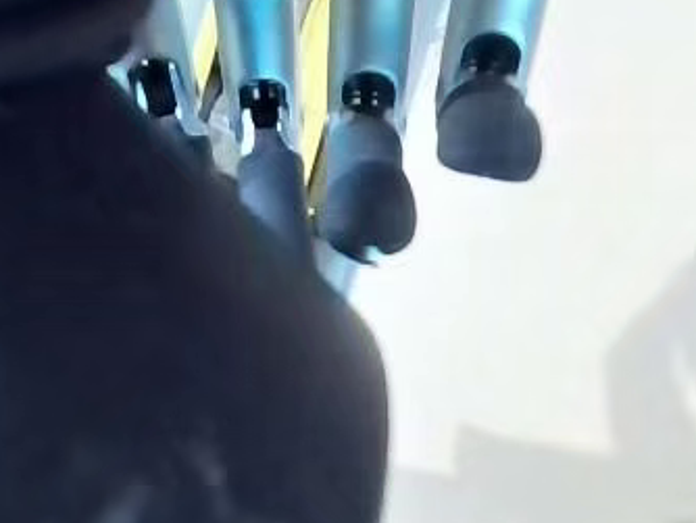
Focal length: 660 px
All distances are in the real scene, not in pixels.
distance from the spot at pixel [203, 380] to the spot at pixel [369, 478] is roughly 1 in
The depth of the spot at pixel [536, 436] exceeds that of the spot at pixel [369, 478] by 6 in.
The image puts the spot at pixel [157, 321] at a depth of 2 in.
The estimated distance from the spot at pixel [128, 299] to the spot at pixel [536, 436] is 8 in.
